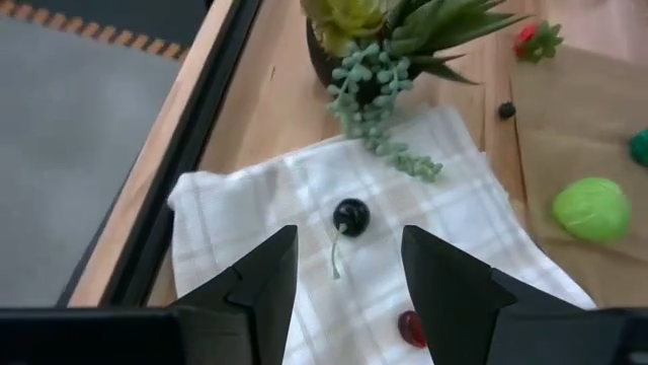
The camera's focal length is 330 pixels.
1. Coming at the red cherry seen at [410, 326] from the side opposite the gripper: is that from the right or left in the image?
right
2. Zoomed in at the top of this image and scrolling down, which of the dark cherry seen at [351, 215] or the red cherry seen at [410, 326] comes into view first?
the dark cherry
